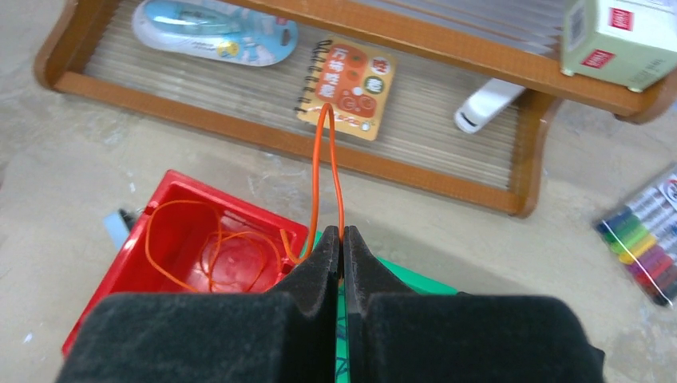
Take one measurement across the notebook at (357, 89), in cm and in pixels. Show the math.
Actual size ≈ 8.2 cm
Opposite edges: (309, 75), (386, 98)
Apparent size = √((386 − 309)² + (98 − 75)²) = 80 px
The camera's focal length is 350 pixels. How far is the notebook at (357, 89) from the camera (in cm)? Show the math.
Distance = focal length × actual size / apparent size = 350 × 8.2 / 80 = 35.9 cm
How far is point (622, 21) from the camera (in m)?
0.19
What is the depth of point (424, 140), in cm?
37.2
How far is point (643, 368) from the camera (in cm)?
33.8
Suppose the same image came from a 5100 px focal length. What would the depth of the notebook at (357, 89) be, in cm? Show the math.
Distance = focal length × actual size / apparent size = 5100 × 8.2 / 80 = 522.8 cm
